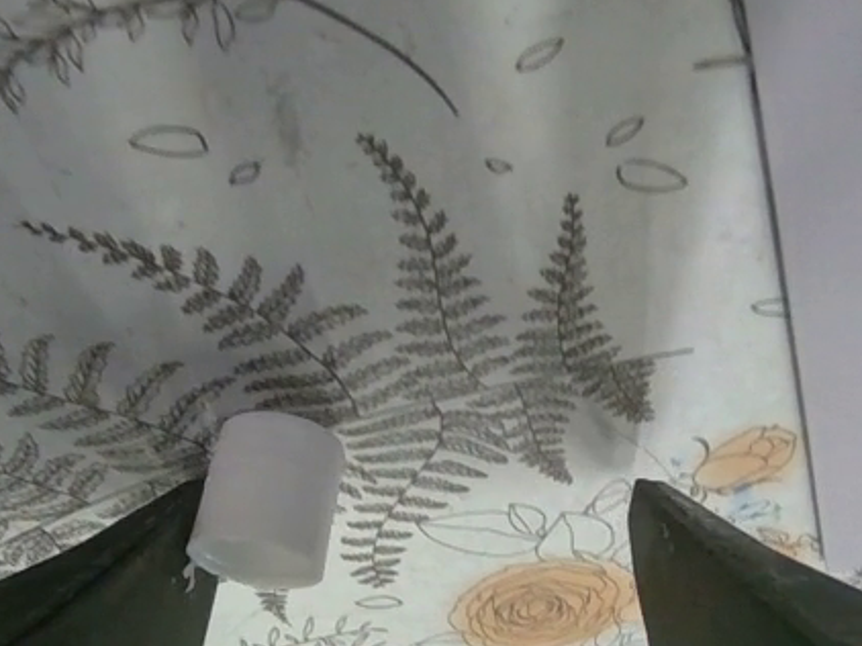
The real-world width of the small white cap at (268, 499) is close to 2.0 cm.
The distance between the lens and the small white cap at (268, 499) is 12.9 cm.
